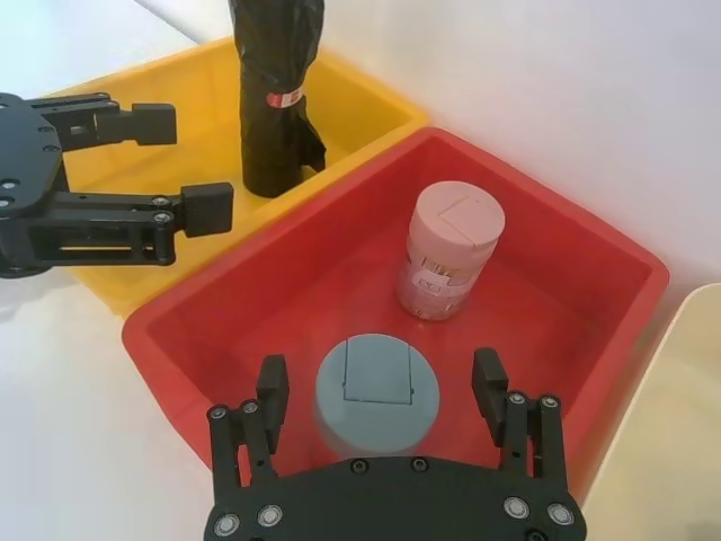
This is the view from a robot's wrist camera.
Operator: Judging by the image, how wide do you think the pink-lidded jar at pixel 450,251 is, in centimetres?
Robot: 4.7 centimetres.
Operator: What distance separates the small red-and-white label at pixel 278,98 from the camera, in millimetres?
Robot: 273 millimetres.
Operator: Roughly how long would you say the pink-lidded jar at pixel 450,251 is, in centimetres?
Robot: 8.7 centimetres.
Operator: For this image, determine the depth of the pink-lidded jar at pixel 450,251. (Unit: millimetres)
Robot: 234 millimetres.
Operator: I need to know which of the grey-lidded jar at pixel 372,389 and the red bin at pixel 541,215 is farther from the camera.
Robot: The red bin.
